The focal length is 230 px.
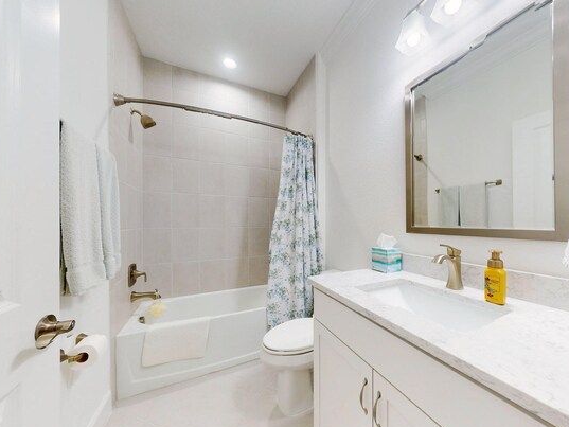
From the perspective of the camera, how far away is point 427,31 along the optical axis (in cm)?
107

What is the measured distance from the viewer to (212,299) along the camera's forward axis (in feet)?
7.19

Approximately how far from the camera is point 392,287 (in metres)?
1.01

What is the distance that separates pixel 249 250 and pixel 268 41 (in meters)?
1.79

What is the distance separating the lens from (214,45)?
186cm

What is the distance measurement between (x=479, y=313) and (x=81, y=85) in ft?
5.90

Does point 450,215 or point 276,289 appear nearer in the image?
point 450,215

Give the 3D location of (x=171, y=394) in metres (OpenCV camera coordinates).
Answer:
(-0.72, 1.16, 1.47)

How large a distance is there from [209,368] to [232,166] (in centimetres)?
171

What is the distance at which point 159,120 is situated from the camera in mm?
2069

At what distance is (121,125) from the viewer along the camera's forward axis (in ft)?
5.16

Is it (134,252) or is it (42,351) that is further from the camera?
(134,252)

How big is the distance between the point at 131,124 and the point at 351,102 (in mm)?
1600

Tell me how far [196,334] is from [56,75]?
156 cm

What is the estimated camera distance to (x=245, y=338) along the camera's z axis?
178 centimetres

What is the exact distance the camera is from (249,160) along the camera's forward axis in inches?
95.3

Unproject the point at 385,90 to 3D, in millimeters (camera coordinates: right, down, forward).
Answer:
(563, -680, 1316)

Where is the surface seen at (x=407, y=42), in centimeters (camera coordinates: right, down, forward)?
(59, -81, 113)

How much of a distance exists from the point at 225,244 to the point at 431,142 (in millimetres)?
1865

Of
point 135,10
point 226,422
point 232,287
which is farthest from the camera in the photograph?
point 232,287

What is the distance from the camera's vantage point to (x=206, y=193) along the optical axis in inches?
87.8

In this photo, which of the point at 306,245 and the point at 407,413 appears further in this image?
the point at 306,245

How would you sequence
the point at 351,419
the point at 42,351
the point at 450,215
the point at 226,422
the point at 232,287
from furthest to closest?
the point at 232,287 → the point at 226,422 → the point at 450,215 → the point at 351,419 → the point at 42,351
